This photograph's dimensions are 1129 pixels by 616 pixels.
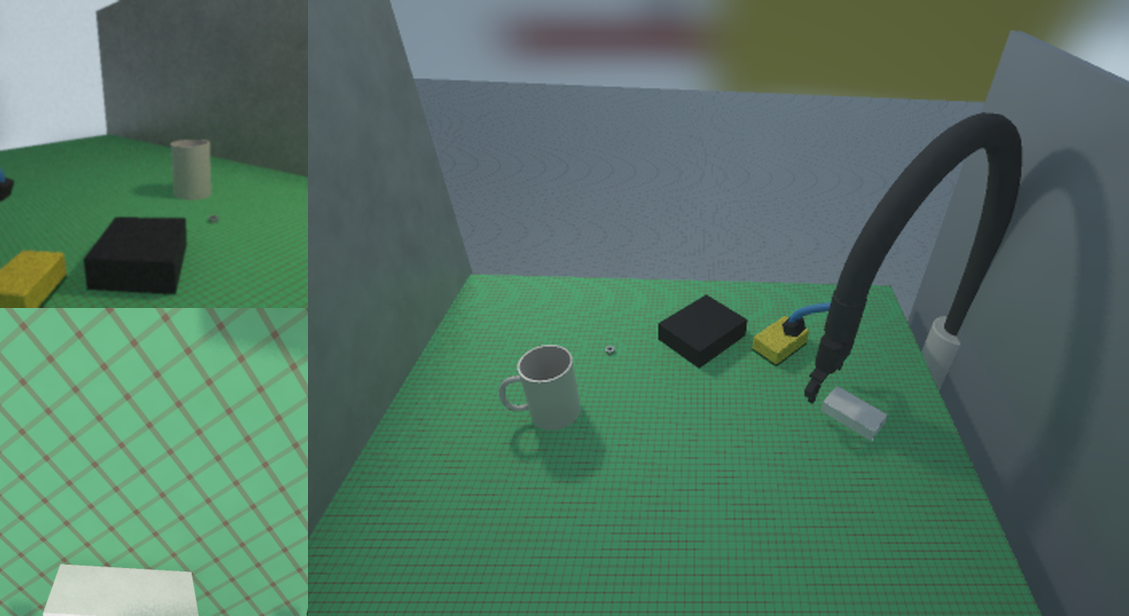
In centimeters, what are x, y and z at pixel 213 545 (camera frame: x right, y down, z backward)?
(2.2, 3.0, -13.2)

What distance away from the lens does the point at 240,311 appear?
102 millimetres

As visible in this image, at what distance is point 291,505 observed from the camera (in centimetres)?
12.6

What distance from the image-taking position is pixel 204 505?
12.6cm

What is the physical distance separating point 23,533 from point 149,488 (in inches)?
1.91

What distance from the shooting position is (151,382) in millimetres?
109

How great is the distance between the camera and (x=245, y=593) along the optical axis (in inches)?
5.53

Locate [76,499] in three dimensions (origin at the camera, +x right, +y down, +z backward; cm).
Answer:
(-2.7, 1.3, -12.4)

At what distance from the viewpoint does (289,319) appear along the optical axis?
4.06 inches

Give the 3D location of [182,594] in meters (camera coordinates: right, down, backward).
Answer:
(0.010, 0.045, -0.123)

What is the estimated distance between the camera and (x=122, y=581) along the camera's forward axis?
0.127 m

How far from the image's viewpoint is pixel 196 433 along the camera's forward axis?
0.379 feet

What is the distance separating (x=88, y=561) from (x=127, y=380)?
0.069 metres

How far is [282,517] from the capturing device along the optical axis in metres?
0.128
